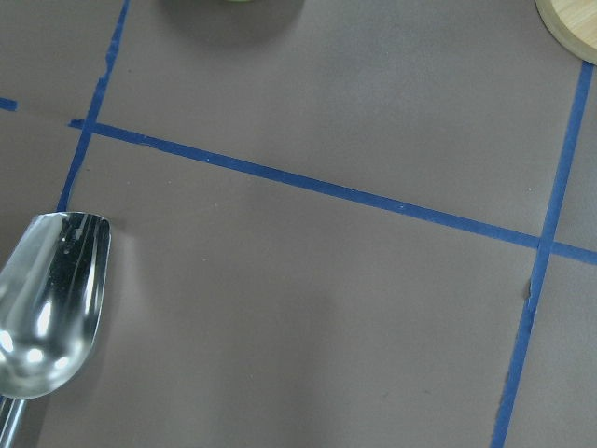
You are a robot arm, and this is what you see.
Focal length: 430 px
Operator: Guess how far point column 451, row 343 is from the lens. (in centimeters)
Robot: Point column 451, row 343 sits about 34.9cm away.
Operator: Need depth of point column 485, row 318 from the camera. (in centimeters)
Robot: Point column 485, row 318 sits about 34.9cm away.
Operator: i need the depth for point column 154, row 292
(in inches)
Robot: Somewhere near 14.5in.
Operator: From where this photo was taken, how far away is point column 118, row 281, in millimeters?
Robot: Somewhere near 373mm.
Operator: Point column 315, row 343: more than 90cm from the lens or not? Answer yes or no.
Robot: No.
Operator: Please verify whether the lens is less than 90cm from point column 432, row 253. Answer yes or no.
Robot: Yes.
